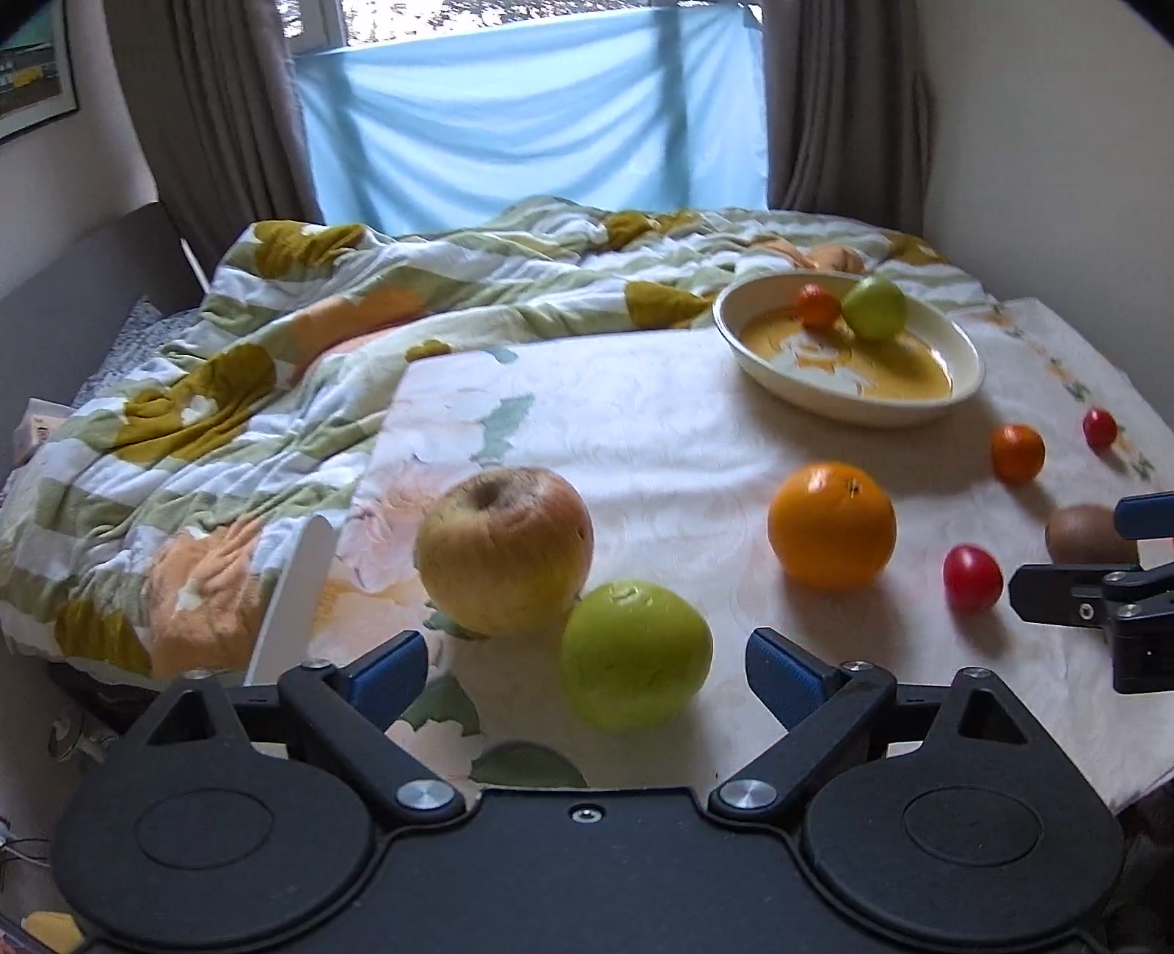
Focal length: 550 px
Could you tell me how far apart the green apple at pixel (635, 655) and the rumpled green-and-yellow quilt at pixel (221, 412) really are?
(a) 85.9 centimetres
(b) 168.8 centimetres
(a)
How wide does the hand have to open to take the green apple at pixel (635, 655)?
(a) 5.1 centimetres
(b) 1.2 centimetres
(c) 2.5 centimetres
(a)
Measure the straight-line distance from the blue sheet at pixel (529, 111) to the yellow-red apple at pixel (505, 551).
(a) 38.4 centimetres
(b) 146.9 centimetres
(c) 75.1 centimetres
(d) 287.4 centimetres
(b)
